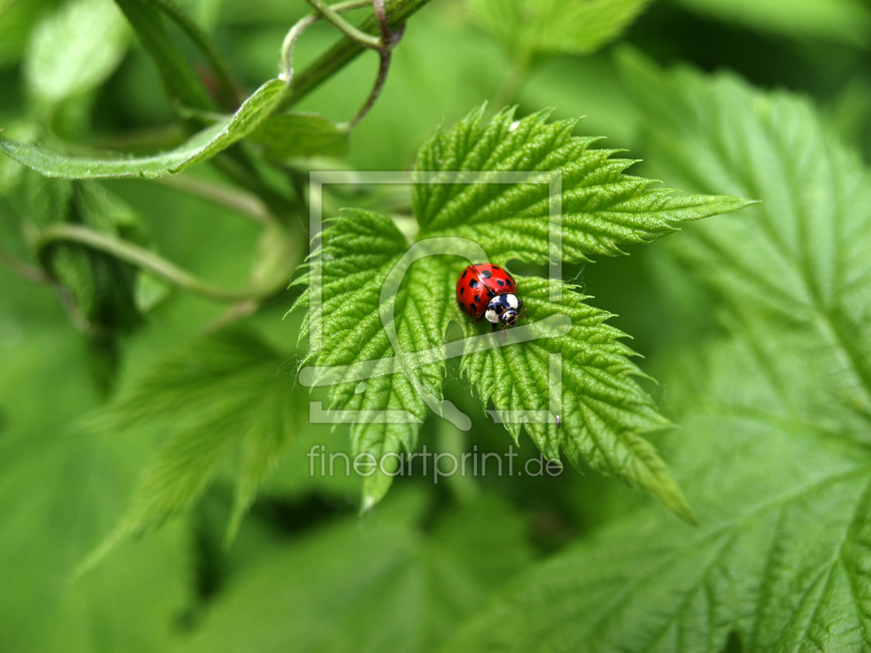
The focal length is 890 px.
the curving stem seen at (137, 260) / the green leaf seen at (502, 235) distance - 4.8 cm.
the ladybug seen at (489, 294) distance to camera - 8.4 cm.
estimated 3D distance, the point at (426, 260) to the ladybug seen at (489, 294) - 1.0 cm.
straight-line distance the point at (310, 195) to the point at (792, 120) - 7.2 cm.
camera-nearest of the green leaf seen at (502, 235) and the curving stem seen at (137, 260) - The green leaf.
